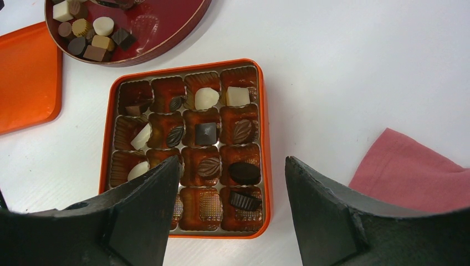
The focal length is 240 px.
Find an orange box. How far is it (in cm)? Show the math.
Position in the image: (209, 218)
Endpoints: (180, 67), (187, 237)
Span in pixels = sqrt((187 - 180)^2 + (237 - 67)^2) = 170 px
Physical span ≈ 18.5 cm
Distance from the camera = focal length * physical span / span in pixels = 240 * 18.5 / 170 = 26.1 cm
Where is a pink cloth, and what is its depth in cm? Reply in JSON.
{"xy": [405, 175], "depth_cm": 24.7}
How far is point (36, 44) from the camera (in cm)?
41.1
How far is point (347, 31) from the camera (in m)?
0.30
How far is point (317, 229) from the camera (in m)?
0.09
